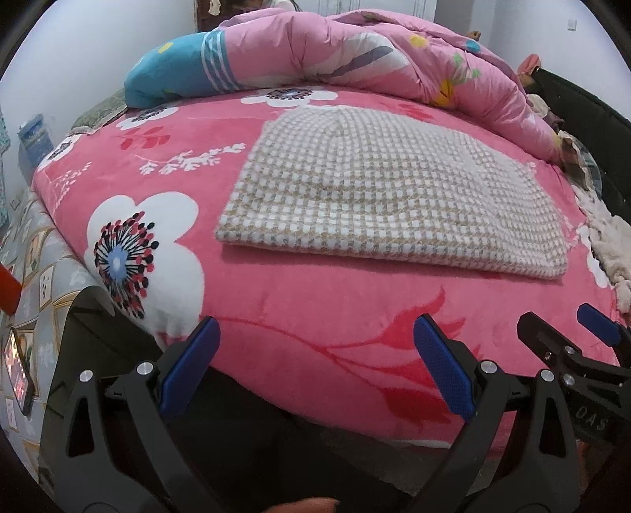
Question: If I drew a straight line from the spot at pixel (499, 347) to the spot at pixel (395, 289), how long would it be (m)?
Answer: Approximately 0.125 meters.

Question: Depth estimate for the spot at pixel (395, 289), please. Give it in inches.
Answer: Approximately 8.1 inches.

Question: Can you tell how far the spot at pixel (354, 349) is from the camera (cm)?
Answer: Approximately 18.0 centimeters.

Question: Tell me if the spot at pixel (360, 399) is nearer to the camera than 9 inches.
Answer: Yes.

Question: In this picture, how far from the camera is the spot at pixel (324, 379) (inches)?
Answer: Approximately 6.9 inches.

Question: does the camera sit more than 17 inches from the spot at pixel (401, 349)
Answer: No.

